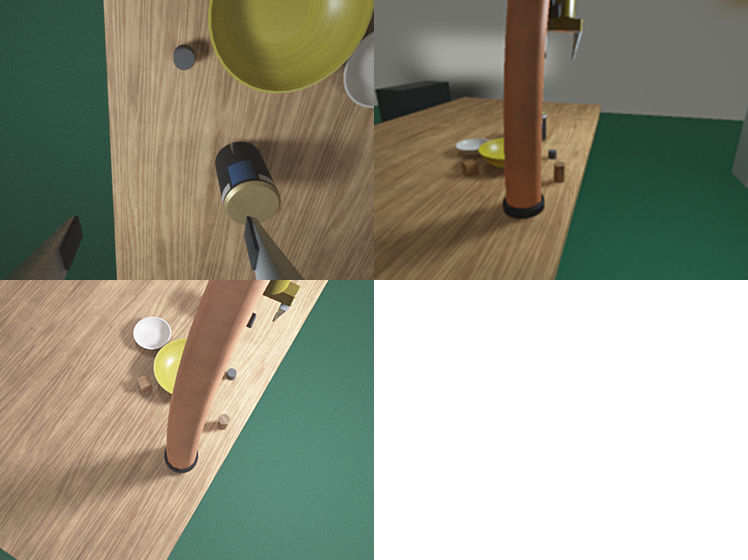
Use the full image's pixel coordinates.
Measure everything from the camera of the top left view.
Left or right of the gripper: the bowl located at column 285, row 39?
Pretty sure it's right.
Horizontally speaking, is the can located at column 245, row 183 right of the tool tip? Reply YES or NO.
YES.
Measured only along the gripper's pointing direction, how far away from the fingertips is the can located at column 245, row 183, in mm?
Approximately 193 mm.
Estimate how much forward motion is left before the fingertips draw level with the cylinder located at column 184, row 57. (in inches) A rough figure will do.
11 in from the fingertips.
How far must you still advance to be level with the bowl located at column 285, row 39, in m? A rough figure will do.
0.30 m.
